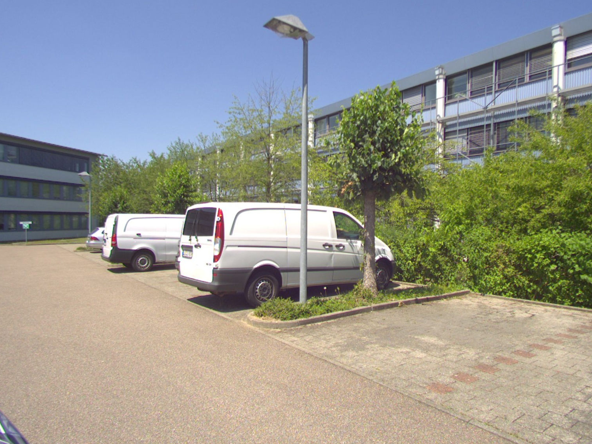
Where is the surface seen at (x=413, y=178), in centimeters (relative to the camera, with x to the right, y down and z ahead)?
(223, -79, 735)

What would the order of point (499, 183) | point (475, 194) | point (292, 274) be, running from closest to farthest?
point (292, 274), point (499, 183), point (475, 194)

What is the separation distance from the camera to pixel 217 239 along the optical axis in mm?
6313

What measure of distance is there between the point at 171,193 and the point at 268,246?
986cm

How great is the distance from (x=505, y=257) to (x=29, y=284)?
1184 cm

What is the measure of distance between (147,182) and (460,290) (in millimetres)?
31866

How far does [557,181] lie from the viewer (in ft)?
25.2

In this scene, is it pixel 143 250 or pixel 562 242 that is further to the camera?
pixel 143 250

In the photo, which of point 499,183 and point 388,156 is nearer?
point 388,156

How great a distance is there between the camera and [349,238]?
840 cm

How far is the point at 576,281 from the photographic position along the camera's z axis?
7.04m

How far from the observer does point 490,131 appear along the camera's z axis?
2273cm

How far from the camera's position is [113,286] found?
33.2ft

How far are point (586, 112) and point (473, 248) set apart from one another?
3.35 meters

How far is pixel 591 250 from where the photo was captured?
6.58 metres

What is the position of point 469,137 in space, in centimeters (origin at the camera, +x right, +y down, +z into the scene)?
(938, -444, 2098)

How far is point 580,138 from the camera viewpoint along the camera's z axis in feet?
25.3

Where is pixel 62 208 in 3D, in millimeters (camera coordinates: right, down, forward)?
(-25782, -1506, 43980)

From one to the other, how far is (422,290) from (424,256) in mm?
1443

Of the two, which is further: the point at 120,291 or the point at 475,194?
the point at 475,194

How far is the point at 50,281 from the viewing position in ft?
36.6

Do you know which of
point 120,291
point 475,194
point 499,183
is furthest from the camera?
point 475,194

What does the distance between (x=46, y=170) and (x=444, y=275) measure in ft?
147
